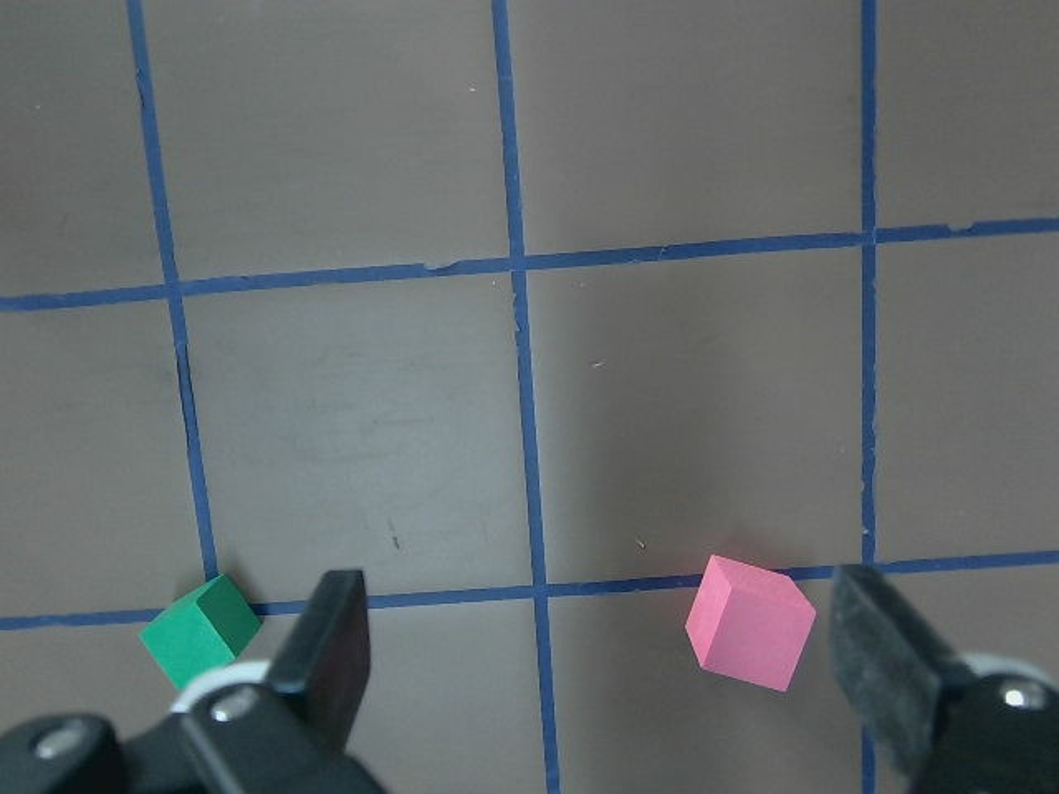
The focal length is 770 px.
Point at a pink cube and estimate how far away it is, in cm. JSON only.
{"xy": [750, 619], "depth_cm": 49.7}
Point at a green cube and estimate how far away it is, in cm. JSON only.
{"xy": [201, 626], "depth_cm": 51.8}
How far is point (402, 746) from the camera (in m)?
0.588
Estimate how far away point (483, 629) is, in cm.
57.1
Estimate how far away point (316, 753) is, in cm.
8.4
